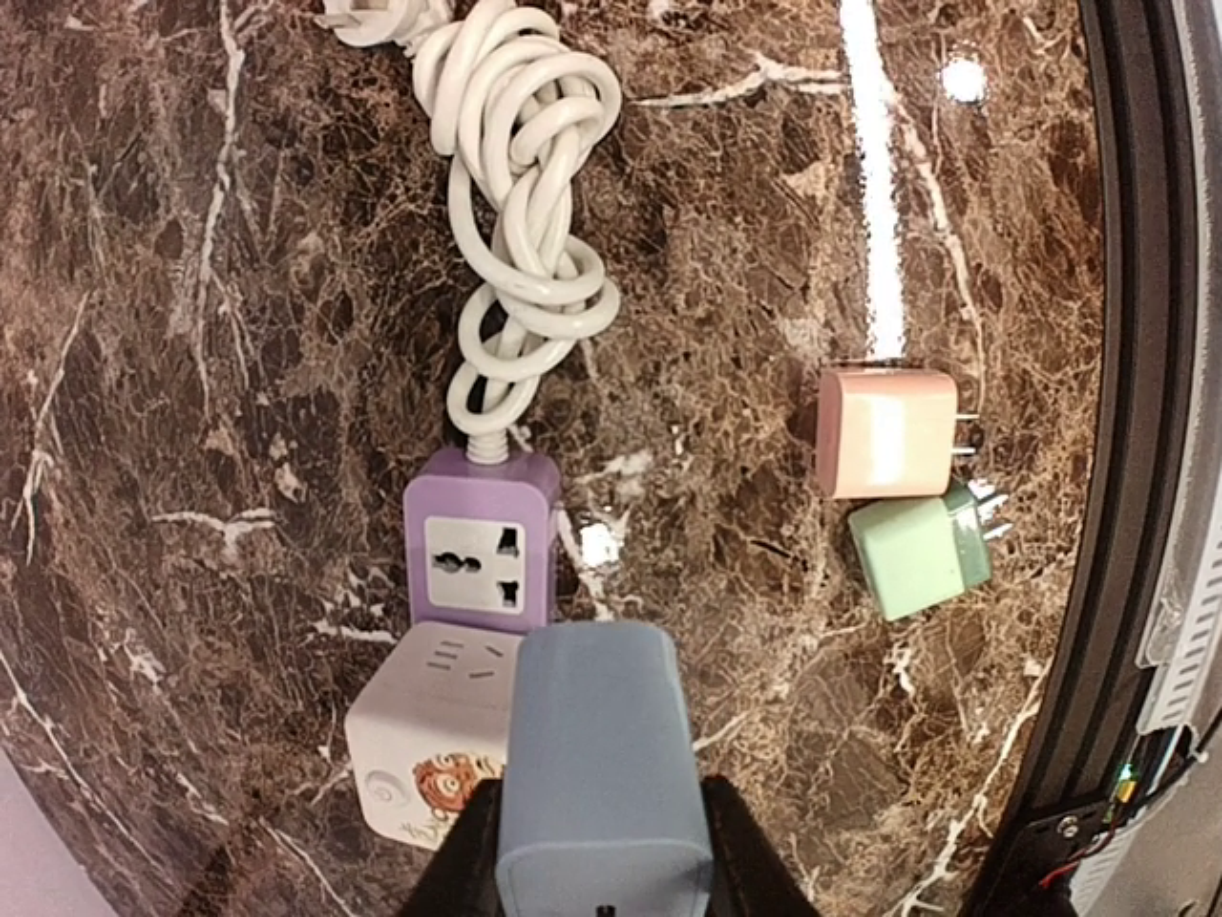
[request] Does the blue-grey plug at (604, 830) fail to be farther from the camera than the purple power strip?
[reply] yes
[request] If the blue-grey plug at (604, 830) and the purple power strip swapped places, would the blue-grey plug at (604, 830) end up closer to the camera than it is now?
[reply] no
